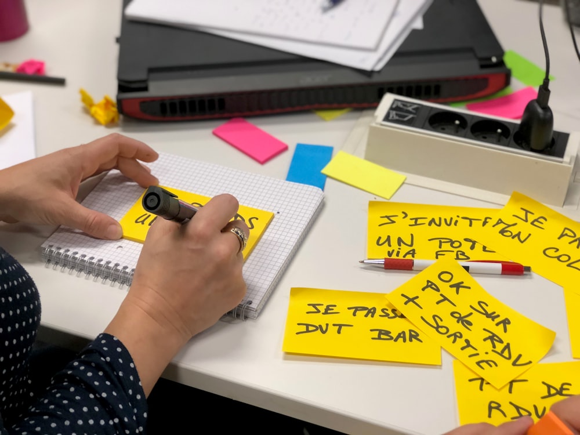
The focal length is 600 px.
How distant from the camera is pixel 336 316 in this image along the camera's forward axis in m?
0.61

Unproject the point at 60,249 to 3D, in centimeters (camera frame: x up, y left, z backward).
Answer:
(-4, 26, -67)

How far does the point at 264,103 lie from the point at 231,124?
6cm

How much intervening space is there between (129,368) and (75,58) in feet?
2.15

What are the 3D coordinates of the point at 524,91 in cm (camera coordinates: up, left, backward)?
(19, -36, -92)

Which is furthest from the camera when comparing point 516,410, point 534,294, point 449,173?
point 449,173

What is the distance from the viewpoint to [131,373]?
56 centimetres

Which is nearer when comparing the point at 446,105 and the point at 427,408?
the point at 427,408

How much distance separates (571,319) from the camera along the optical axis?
615 millimetres

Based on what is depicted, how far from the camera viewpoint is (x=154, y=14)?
957 mm

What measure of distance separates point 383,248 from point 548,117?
0.26 metres

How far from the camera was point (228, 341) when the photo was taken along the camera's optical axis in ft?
1.96

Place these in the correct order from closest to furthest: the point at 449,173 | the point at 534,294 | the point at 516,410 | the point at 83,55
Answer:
1. the point at 516,410
2. the point at 534,294
3. the point at 449,173
4. the point at 83,55

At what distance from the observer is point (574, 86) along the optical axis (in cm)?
91

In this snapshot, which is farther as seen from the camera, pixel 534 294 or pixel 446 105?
pixel 446 105

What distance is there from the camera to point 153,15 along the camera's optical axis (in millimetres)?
954

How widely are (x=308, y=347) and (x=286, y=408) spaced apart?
0.06 meters

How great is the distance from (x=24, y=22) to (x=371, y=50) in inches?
25.0

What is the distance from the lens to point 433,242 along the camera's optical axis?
0.69 m

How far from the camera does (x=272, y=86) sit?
0.87m

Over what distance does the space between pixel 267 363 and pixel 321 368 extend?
0.05 m

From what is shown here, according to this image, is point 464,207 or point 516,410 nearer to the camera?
point 516,410

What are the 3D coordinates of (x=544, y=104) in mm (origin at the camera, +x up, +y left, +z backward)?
(137, -309, -722)
